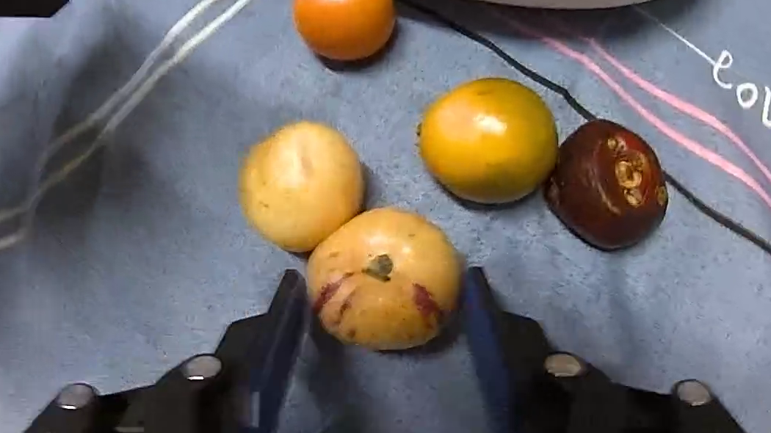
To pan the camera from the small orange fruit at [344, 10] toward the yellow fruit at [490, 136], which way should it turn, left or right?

right

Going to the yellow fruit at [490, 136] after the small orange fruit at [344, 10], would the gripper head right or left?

right

